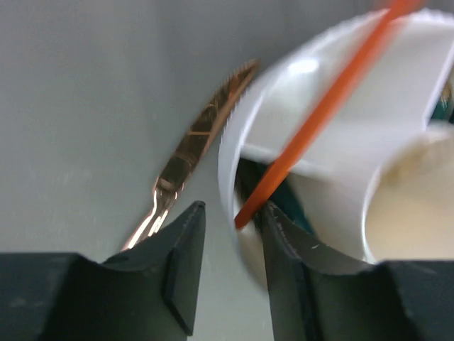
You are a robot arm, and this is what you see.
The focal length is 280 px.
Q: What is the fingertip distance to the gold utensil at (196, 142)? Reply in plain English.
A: Straight-line range from the fingertips to the gold utensil at (196, 142): 6.9 cm.
